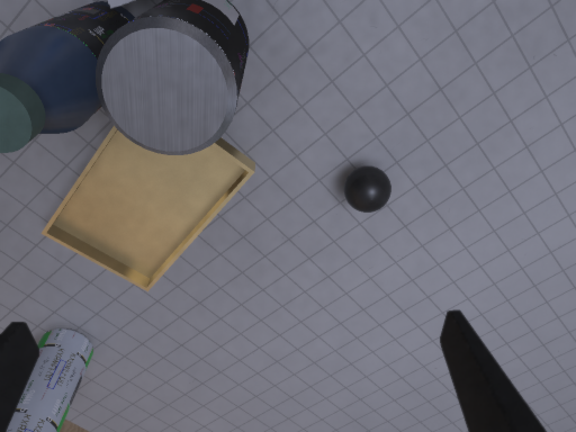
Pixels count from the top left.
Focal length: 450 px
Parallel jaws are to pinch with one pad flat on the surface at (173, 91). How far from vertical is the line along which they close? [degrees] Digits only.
0
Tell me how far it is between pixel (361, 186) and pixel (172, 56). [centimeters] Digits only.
18.3
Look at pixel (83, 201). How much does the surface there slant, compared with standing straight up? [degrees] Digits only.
90
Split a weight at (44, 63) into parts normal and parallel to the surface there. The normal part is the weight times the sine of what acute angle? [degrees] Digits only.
22
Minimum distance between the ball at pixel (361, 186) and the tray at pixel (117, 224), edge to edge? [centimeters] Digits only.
7.1
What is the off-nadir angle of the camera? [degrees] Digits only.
32
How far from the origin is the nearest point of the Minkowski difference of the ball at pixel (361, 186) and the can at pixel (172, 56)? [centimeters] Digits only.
11.3
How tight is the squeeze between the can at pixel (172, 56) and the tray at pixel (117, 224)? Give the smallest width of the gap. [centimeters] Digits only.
1.7
